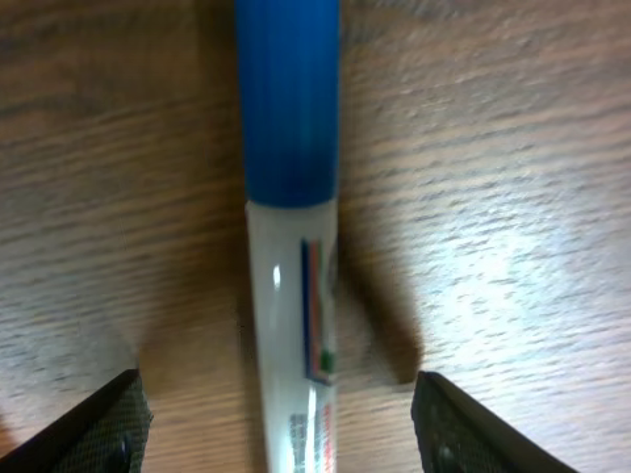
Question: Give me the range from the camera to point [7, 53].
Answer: 2.5 in.

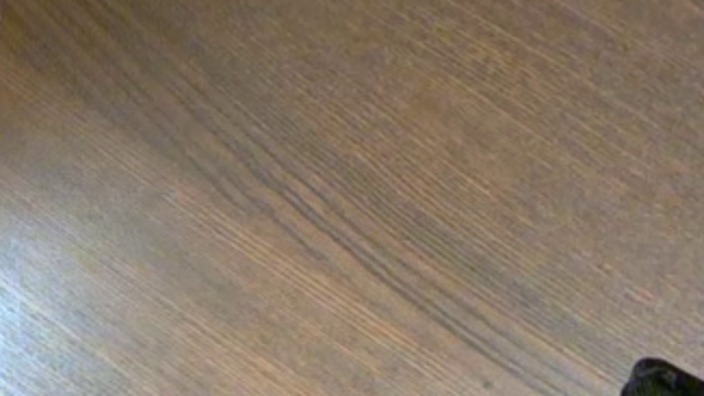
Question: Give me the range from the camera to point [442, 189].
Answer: 12.1 in.

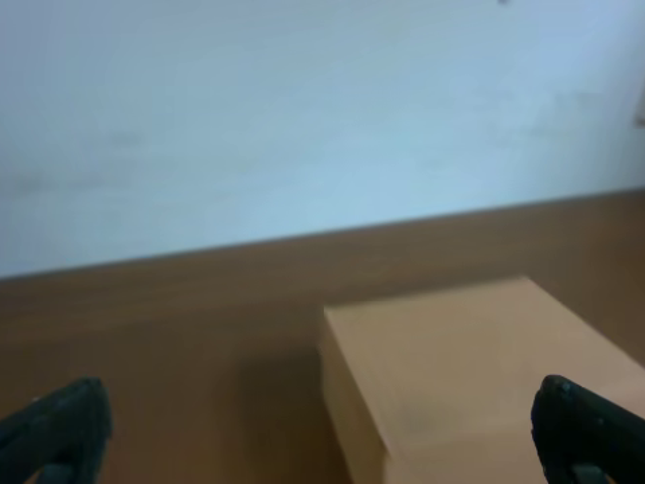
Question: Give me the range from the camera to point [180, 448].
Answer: 14.0 in.

